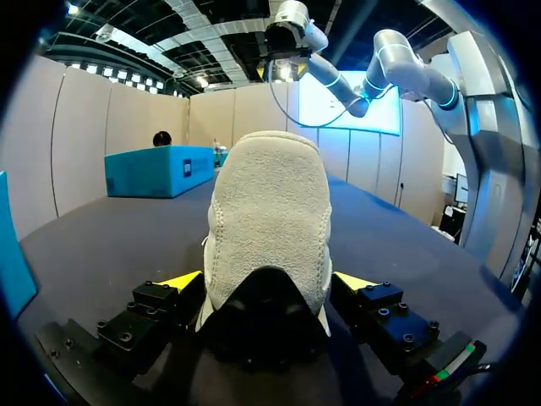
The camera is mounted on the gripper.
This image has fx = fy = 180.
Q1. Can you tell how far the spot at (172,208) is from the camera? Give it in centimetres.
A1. Around 35.6 cm.

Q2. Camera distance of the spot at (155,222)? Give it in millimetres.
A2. Looks like 273 mm.

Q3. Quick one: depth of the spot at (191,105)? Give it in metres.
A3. 2.359 m, roughly.

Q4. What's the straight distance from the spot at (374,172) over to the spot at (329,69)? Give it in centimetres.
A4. Approximately 182.6 cm.

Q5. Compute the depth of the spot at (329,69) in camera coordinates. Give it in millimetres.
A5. It's roughly 506 mm from the lens.

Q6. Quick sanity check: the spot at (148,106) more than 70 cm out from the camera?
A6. Yes

